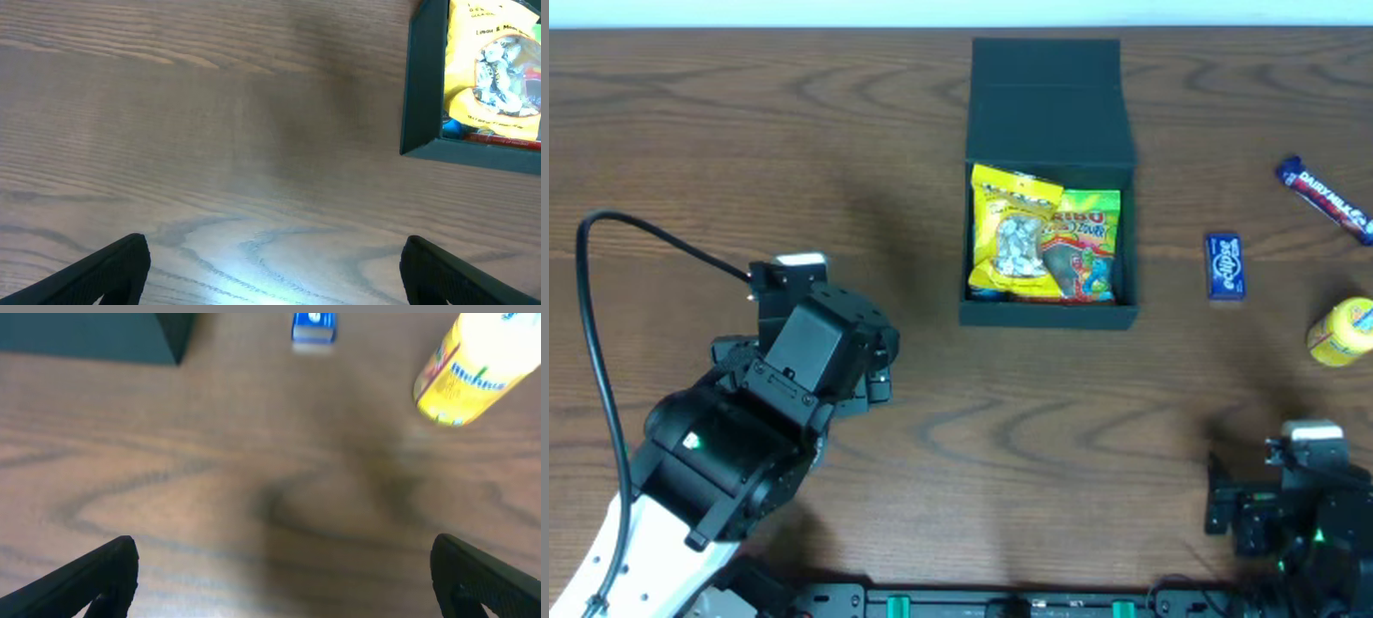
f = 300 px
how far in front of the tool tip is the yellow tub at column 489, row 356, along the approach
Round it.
5 inches.
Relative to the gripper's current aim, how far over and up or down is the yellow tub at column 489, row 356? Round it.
Right: 5 inches, up: 2 inches.
